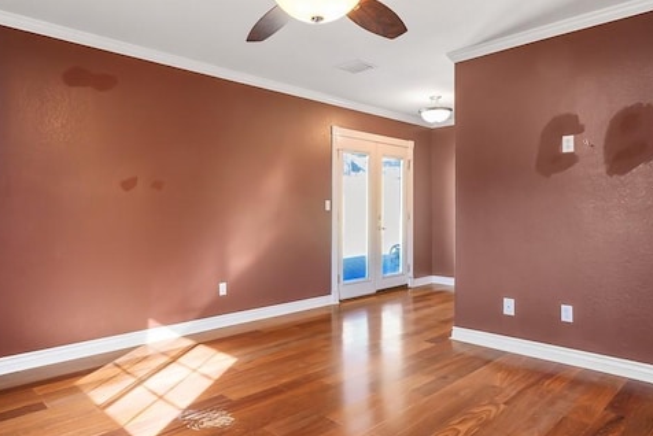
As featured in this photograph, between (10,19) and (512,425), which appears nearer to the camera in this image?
(512,425)

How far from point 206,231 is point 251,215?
0.55m

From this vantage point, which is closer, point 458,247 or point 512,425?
point 512,425

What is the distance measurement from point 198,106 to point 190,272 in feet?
5.04

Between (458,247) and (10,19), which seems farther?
(458,247)

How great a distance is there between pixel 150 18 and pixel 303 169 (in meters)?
2.33

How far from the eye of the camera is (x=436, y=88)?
16.2 ft

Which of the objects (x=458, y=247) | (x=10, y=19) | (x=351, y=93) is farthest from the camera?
(x=351, y=93)

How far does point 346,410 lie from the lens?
249 centimetres

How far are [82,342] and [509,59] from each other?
4.03m

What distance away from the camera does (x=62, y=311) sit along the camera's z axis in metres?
3.27

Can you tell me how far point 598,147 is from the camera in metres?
3.20

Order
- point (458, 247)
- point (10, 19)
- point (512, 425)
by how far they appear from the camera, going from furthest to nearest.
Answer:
point (458, 247), point (10, 19), point (512, 425)

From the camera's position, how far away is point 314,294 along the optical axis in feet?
17.1

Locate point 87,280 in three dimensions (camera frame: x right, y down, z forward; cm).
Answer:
(-187, 49, 340)

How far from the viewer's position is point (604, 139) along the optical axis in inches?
125

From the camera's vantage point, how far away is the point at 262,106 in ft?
15.3

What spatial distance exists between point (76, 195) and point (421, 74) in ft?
10.8

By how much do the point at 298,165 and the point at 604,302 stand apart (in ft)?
10.3

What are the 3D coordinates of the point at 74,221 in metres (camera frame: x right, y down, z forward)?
(-1.93, 0.03, 3.35)

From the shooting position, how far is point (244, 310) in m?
4.48

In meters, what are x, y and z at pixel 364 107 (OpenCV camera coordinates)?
(0.47, -1.40, 5.73)

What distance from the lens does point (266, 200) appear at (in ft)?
15.5
